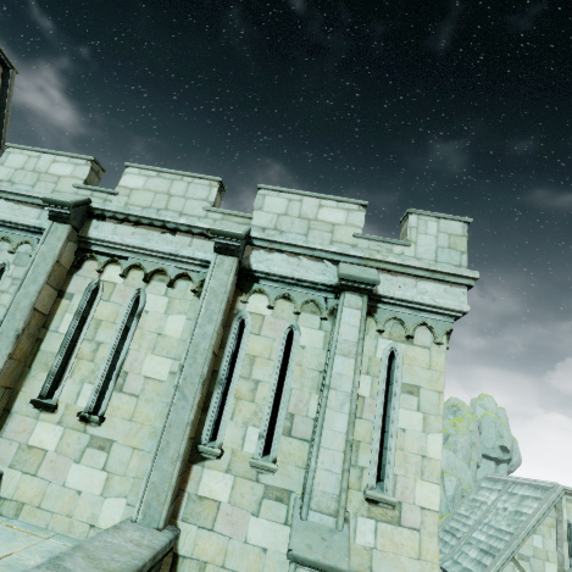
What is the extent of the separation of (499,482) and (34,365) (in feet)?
103

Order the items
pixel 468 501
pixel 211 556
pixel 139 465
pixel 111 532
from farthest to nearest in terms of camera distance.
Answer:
1. pixel 468 501
2. pixel 139 465
3. pixel 211 556
4. pixel 111 532

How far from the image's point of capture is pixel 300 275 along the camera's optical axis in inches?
307

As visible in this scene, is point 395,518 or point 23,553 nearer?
point 23,553

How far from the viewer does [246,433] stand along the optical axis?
22.9 ft

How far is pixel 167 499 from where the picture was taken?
6.04 meters

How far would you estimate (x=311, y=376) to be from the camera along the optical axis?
738 centimetres

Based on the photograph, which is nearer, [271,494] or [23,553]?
[23,553]

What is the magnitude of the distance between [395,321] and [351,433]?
7.53 feet

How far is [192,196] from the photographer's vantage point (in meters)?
8.47

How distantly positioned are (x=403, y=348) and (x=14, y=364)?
7.30 metres

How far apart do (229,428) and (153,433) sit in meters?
1.38

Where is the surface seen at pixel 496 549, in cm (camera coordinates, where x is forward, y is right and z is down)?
(2331, 1131, 1423)

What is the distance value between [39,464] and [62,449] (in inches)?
16.8

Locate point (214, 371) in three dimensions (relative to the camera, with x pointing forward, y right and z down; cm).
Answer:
(736, -138, 159)

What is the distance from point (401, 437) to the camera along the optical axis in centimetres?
706

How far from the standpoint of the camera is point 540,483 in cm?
2502

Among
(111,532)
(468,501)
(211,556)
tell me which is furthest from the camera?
(468,501)

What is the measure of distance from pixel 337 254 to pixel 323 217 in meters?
0.94

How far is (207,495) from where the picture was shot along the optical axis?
21.7ft

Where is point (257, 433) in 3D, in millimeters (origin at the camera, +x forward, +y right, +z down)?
(7000, -523, 2570)

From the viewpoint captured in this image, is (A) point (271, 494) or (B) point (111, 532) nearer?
(B) point (111, 532)

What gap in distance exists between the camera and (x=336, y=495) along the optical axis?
6406mm
